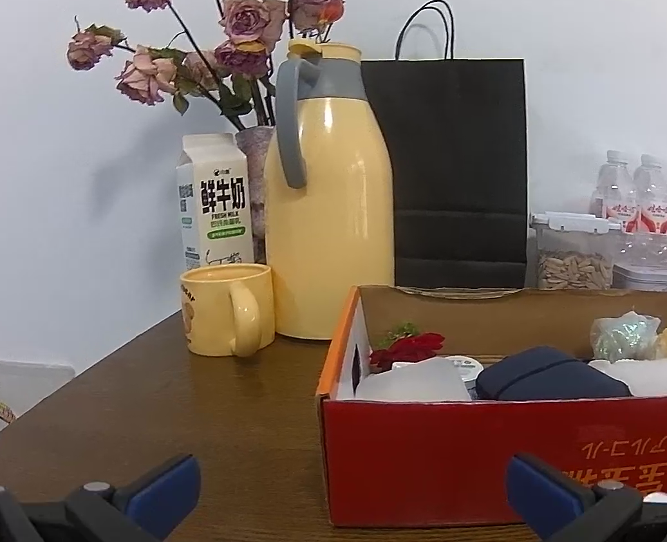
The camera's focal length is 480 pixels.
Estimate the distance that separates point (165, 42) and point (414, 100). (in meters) They're about 0.452 m apart.
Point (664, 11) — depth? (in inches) Its depth is about 22.6 in.
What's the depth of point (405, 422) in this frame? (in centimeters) Looks like 19.0 cm.
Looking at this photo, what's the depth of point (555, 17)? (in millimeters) Approximately 619 mm.
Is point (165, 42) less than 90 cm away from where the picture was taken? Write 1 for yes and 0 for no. 1
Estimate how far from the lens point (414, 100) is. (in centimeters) Point (414, 100) sits about 58.9 cm away.
